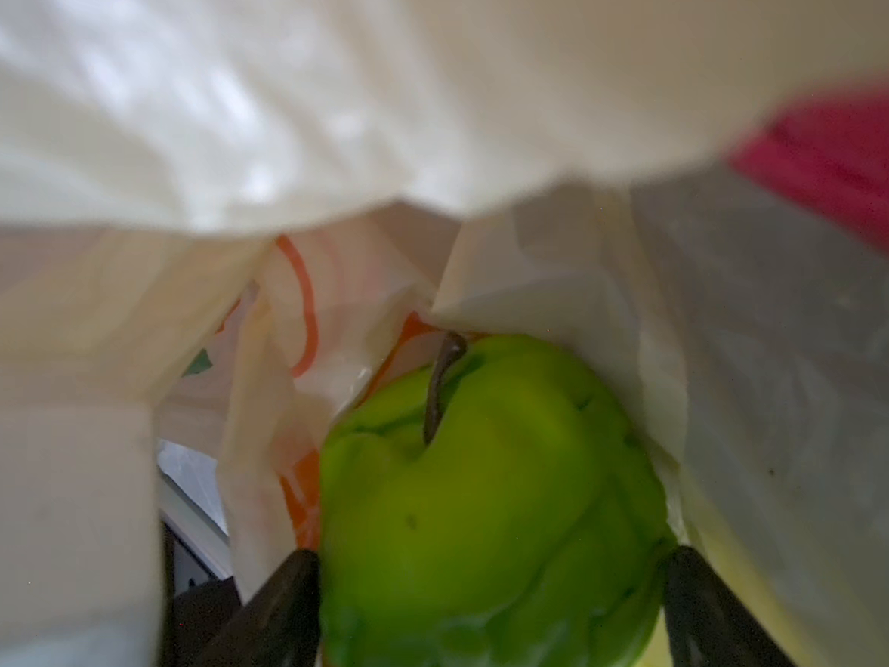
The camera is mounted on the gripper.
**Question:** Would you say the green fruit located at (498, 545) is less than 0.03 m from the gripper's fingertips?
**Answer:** yes

